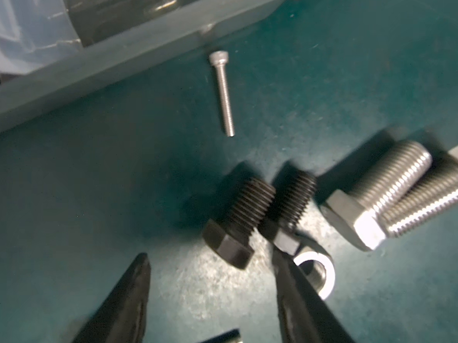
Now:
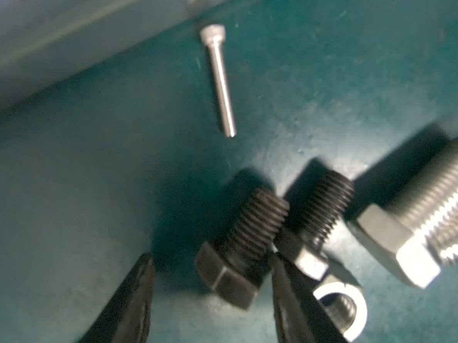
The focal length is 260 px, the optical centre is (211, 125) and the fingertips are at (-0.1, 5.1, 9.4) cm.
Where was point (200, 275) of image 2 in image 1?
[206, 243]
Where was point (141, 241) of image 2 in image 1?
[155, 220]
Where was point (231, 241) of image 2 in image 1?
[230, 217]
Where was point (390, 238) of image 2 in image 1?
[351, 214]
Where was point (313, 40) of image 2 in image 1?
[293, 64]
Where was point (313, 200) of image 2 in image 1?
[286, 193]
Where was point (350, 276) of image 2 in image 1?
[321, 247]
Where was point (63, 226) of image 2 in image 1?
[91, 207]
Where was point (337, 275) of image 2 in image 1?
[311, 246]
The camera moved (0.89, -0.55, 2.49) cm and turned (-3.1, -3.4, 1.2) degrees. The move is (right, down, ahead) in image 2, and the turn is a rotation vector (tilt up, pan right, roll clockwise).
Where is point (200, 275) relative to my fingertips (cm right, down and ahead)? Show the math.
In image 1: (206, 243)
Lens distortion: small
Without the rotation = (206, 243) rotated by (3.1, 3.4, -1.2) degrees = (224, 226)
Parallax in y = 226 - 275 = -49 px
Pixels from centre = 226 - 125 = 101 px
Depth = (focal length · move down - pixels from centre · move ahead) / parallax = (260 · (-0.55) - 101 · 2.49) / (-49) = (-143 - 251.49) / (-49) = -394.49 / (-49) = 8.1 cm
Right of the camera ≈ -0.3 cm
Down from the camera ≈ 4.3 cm
From the fingertips = (right, down, depth) - fingertips = (-0.3, 4.3, 8.1) - (-0.1, 5.1, 9.4) = (-0.2, -0.8, -1.3) cm
Between the fingers? maybe
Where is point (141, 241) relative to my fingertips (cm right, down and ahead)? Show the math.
In image 1: (155, 220)
Lens distortion: small
Without the rotation = (155, 220) rotated by (3.1, 3.4, -1.2) degrees = (174, 204)
Parallax in y = 204 - 241 = -37 px
Pixels from centre = 204 - 125 = 79 px
Depth = (focal length · move down - pixels from centre · move ahead) / parallax = (260 · (-0.55) - 79 · 2.49) / (-37) = (-143 - 196.71) / (-37) = -339.71 / (-37) = 9.2 cm
Right of the camera ≈ -2.5 cm
Down from the camera ≈ 3.8 cm
From the fingertips = (right, down, depth) - fingertips = (-2.5, 3.8, 9.2) - (-0.1, 5.1, 9.4) = (-2.4, -1.3, -0.2) cm
Between the fingers? maybe
